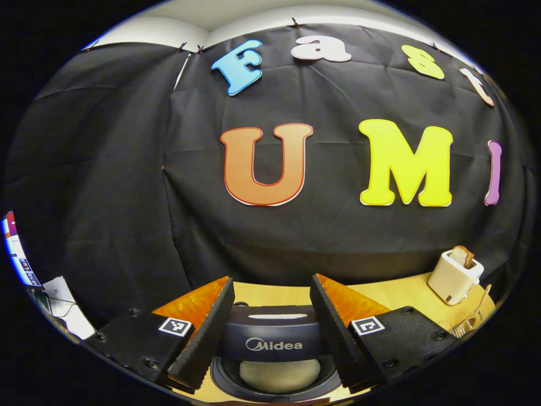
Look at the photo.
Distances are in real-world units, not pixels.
Straight-line distance, the spot at <138, 180> to the spot at <220, 181>: 351 millimetres.
The spot at <178, 125> lies at roughly 620 millimetres from the camera.
The segment joining the spot at <178, 125> and the spot at <293, 280> has a length of 851 millimetres.
The spot at <220, 181> is at a depth of 610 millimetres.
Between the spot at <242, 92> and the spot at <328, 268>, the distance is 804 millimetres.
